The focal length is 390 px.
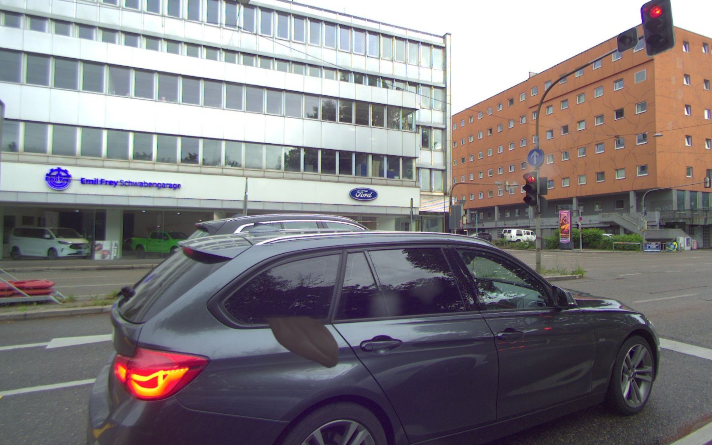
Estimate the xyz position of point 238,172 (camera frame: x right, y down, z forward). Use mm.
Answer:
(-7244, -2959, 24092)

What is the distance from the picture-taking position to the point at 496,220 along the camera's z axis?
74.2 metres

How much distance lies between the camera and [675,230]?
1823 inches

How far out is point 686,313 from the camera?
22.9 feet

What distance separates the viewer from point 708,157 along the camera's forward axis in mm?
53912

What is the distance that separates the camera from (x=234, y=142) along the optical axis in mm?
25995

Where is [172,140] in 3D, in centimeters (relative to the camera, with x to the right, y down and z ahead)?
(-1147, -494, 2440)

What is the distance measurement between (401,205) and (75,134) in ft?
66.3

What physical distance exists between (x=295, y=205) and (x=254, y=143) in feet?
18.8

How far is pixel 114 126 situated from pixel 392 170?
58.2 ft

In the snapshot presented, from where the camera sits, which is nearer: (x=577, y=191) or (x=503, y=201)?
(x=577, y=191)

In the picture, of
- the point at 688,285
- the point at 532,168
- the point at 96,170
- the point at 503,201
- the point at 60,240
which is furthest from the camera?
the point at 503,201

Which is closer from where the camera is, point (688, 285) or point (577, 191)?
point (688, 285)

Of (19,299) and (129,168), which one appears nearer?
(19,299)

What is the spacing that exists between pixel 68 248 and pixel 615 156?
61497mm

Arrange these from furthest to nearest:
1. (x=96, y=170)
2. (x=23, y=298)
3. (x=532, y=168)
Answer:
1. (x=532, y=168)
2. (x=96, y=170)
3. (x=23, y=298)

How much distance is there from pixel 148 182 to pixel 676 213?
6060 cm

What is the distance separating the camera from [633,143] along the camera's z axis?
169 feet

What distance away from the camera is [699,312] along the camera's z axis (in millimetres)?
7123

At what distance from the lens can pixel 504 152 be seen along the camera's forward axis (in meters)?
72.9

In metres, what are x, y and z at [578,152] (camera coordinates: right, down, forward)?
(33.38, -10.11, 58.77)

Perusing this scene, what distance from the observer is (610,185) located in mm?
54143

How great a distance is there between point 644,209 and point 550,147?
17532 millimetres
